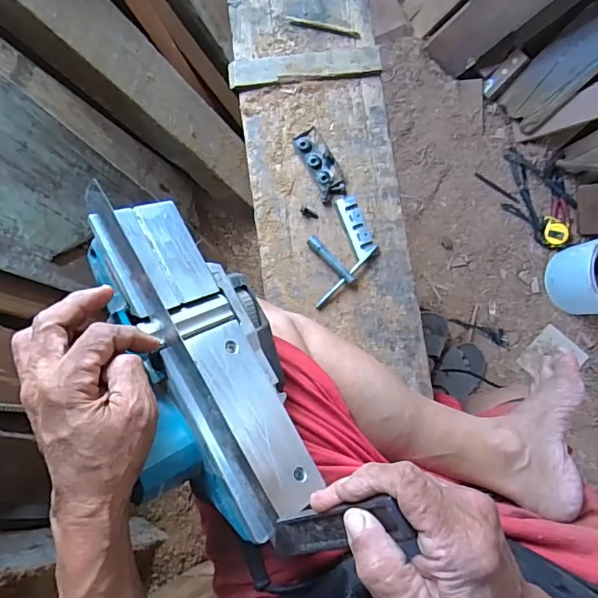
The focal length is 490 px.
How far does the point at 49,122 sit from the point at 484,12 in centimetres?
96.1

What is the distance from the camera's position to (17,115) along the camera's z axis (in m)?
0.550

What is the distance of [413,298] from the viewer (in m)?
0.605

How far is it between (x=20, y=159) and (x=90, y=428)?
41.9cm

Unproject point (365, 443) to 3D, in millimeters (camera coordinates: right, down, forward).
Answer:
(67, 147, 494)

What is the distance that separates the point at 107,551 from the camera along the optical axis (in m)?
0.308

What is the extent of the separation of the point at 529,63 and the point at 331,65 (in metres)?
0.775

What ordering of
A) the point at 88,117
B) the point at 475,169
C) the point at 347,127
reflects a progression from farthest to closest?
the point at 475,169 > the point at 88,117 > the point at 347,127

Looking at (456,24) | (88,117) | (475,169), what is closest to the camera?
(88,117)

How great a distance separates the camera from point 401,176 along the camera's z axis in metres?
1.236

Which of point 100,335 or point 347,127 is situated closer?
point 100,335

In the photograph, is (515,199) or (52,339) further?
(515,199)

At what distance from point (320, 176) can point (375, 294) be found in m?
0.164

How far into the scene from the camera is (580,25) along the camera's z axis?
1085mm

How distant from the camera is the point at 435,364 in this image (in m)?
1.151

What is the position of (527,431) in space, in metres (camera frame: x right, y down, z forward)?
(0.264, 0.153, 0.563)

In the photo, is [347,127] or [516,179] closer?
[347,127]

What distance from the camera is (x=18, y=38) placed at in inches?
27.25

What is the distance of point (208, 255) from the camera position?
107.1 centimetres

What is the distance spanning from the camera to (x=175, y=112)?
875mm

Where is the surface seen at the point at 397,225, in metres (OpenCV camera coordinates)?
(0.123, -0.093, 0.613)

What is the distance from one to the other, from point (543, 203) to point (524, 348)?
1.211ft

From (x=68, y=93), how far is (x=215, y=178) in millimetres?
301
